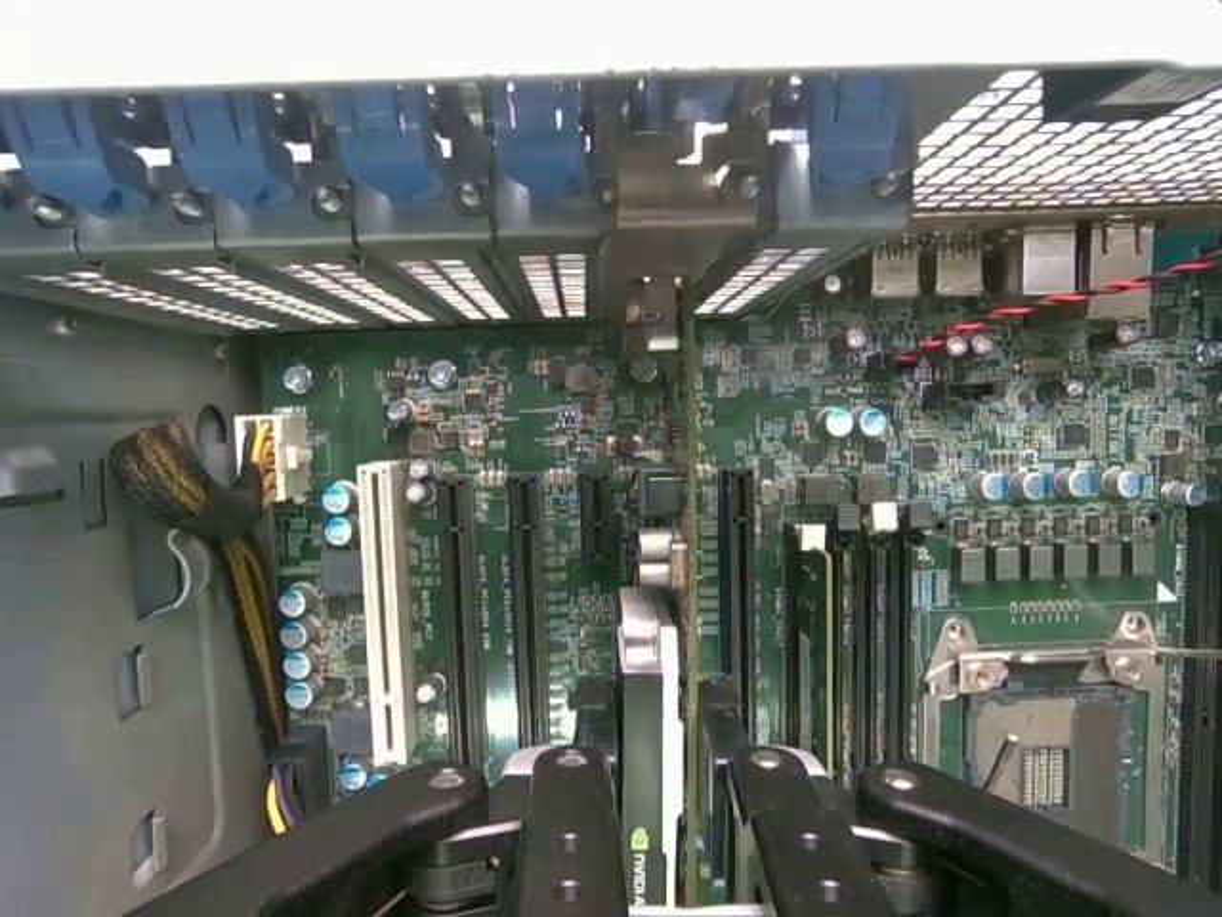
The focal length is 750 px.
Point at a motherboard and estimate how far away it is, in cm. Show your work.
Position in the image: (940, 549)
Edges: (276, 515), (1187, 572)
Size in pixels = √((1187 - 276)² + (572 - 515)²) = 913 px
Real size ≈ 27.9 cm
Distance = focal length × real size / size in pixels = 750 × 27.9 / 913 = 22.9 cm
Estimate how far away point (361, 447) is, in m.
0.223
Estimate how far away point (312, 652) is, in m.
0.223
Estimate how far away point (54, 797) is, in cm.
14.2
